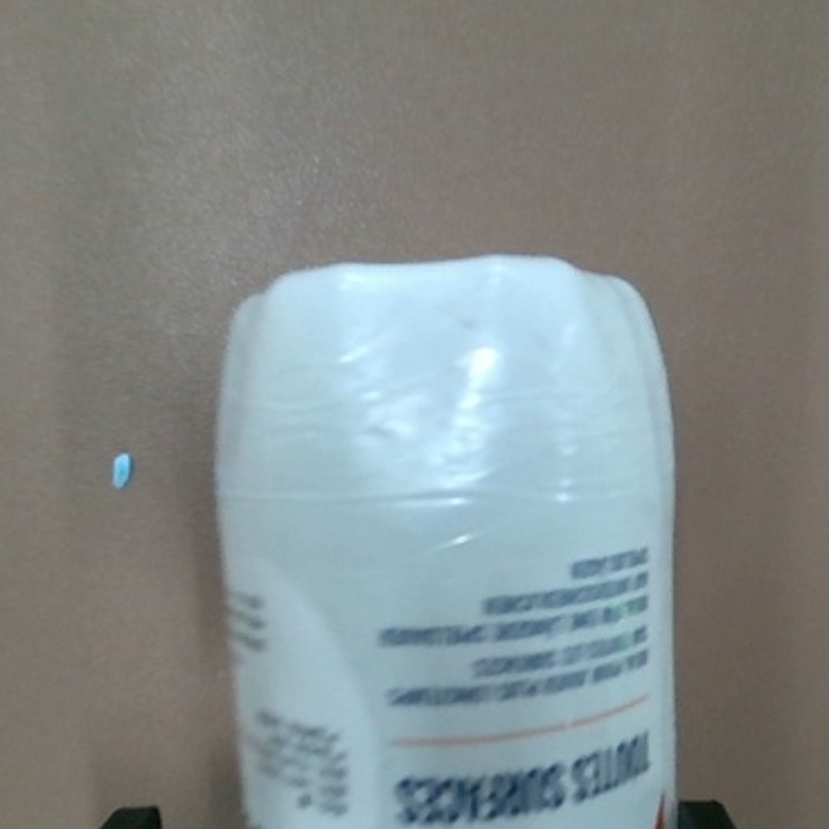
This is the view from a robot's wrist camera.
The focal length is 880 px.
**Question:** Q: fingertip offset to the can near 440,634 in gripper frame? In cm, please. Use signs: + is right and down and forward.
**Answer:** 0.5, -4.7, -4.1

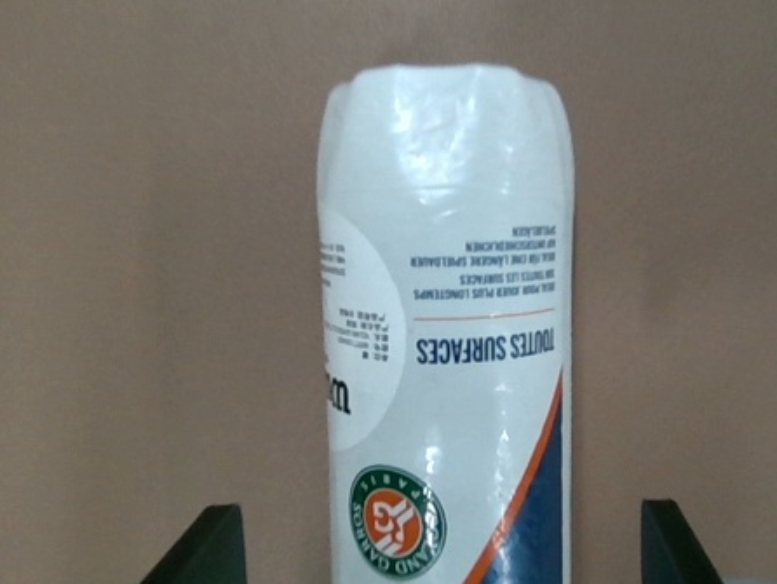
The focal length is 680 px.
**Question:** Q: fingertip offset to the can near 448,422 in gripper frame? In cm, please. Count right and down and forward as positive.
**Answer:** 0.1, -2.0, 0.7

